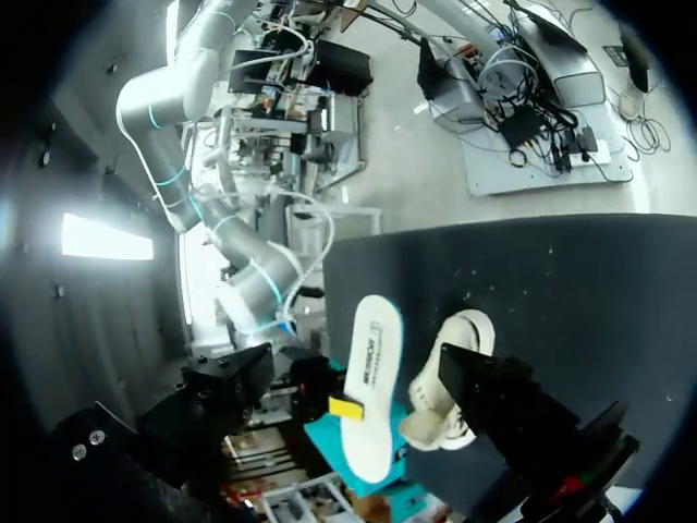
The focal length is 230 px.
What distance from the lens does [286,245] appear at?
4.256 feet

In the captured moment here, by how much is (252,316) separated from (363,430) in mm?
270

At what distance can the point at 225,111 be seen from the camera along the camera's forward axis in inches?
49.00

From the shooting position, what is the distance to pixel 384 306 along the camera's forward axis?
0.202 meters

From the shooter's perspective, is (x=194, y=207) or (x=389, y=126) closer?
(x=194, y=207)

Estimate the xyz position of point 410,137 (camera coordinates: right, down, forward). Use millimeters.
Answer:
(361, -859, 1317)

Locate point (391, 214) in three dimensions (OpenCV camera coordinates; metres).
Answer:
(0.254, -0.378, 1.572)

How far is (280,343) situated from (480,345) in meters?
0.310

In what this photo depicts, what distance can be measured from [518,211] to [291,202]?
122.3 centimetres

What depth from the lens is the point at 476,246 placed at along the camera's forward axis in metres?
0.305

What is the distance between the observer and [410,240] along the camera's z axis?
426 mm

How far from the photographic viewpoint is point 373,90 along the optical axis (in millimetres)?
1553

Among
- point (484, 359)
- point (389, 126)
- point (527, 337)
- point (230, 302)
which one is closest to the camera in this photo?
point (484, 359)

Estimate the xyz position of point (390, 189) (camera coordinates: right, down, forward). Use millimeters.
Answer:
(248, -558, 1550)

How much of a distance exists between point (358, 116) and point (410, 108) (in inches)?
25.34

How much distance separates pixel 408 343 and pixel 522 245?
29.6cm

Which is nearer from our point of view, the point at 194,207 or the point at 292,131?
the point at 194,207

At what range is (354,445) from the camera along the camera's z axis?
223 mm

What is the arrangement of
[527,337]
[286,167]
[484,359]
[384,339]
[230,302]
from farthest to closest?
[286,167]
[230,302]
[527,337]
[384,339]
[484,359]

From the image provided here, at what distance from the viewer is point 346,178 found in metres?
2.026

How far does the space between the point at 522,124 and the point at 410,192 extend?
2.794 ft

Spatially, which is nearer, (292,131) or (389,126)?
(389,126)

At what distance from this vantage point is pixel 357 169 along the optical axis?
1.775 meters
